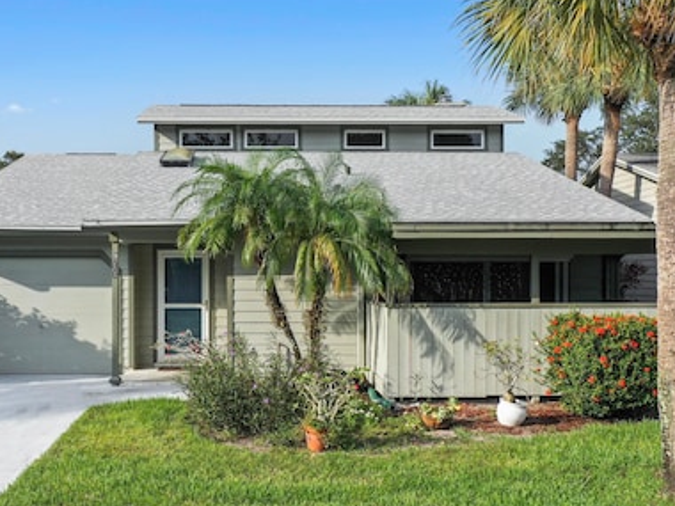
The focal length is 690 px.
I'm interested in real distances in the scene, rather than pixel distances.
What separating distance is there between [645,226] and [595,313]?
67.4 inches

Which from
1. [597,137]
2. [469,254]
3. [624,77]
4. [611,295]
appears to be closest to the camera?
[624,77]

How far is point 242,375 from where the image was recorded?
23.0 ft

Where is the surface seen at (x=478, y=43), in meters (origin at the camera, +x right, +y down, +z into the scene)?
(1.29, -1.93, 6.46)

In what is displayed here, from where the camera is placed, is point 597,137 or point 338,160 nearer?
point 338,160

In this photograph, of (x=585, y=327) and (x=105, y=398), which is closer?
(x=585, y=327)

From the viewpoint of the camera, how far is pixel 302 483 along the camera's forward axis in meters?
5.55

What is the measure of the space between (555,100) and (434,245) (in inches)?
455

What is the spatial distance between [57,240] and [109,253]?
0.90 meters

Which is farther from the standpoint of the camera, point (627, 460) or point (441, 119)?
point (441, 119)

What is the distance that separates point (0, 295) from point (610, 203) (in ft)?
33.5

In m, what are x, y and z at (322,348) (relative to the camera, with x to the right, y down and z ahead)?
(-0.23, 1.38, 9.93)

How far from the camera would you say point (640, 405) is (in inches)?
307

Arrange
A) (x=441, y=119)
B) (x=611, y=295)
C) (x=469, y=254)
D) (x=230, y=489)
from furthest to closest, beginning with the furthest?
(x=441, y=119)
(x=611, y=295)
(x=469, y=254)
(x=230, y=489)

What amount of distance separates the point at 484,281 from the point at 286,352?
12.1 ft

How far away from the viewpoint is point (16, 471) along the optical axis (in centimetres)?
605

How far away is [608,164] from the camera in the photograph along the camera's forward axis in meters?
18.5

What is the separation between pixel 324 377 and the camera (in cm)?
723

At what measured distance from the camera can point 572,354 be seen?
305 inches

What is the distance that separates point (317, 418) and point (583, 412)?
10.4 feet

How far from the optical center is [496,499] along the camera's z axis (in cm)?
524

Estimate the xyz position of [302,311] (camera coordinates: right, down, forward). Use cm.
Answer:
(-52, 86, 1003)

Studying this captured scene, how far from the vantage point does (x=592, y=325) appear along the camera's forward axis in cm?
782
